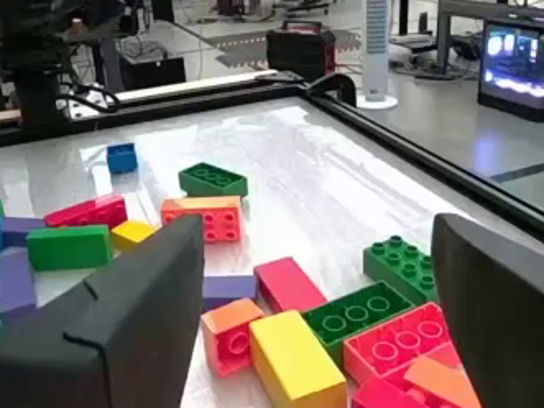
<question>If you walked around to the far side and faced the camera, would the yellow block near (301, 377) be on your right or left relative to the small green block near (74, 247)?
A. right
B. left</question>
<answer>B</answer>
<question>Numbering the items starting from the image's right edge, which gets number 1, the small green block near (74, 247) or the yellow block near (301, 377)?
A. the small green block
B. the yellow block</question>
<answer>B</answer>
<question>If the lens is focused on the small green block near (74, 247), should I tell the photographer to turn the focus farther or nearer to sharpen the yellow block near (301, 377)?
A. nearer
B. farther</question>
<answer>A</answer>
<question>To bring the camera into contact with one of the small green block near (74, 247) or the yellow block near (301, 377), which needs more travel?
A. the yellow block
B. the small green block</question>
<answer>B</answer>
